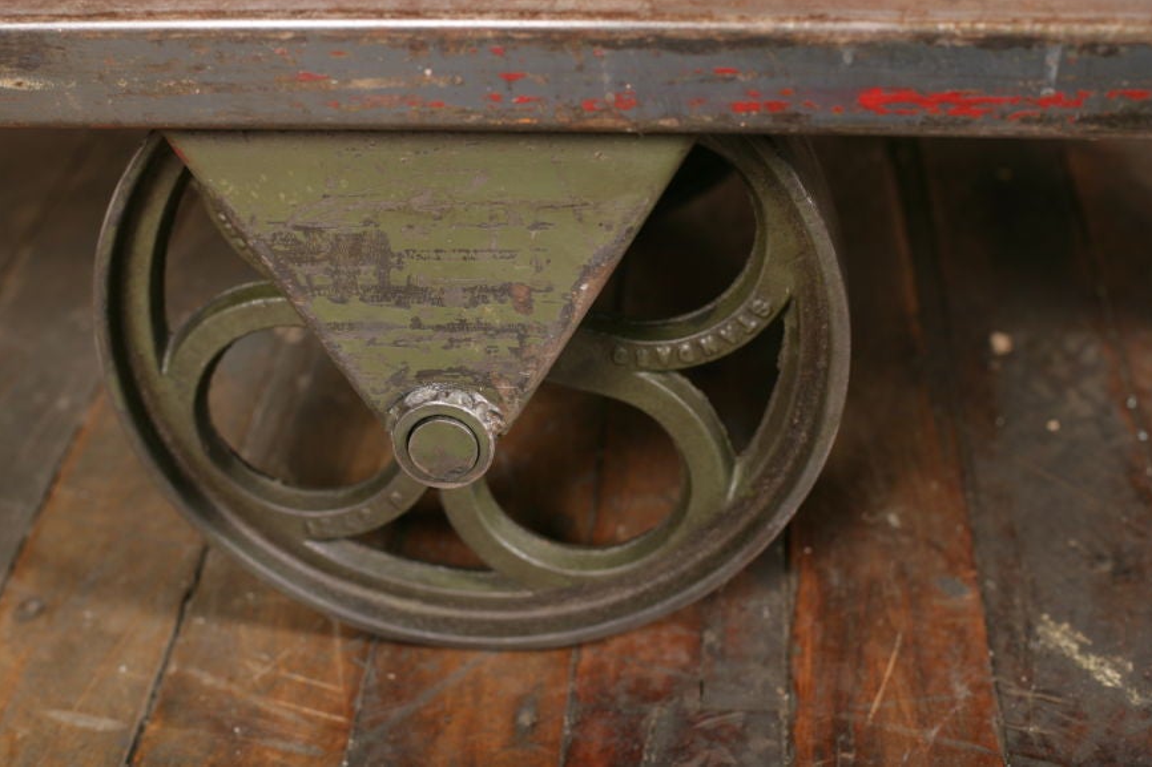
How wide is the axle nut seen at (443, 435) from the gripper's point of view in centimetres? No need to be exact. Don't use digits. Four centimetres
How wide is the wheel rim seen at (516, 556) from the gripper's point of view in centimetres? No need to be exact. Don't use digits. Twenty-five centimetres
Judging from the image, how far is the green painted bracket seen at (436, 242) from the wheel rim seen at (516, 556) in centimetres? No need to be exact. Don't use digits. Sixteen centimetres
Distance of the axle nut seen at (443, 435) from the lens in centimetres? No need to be exact. Don't use digits. Seventy-eight centimetres
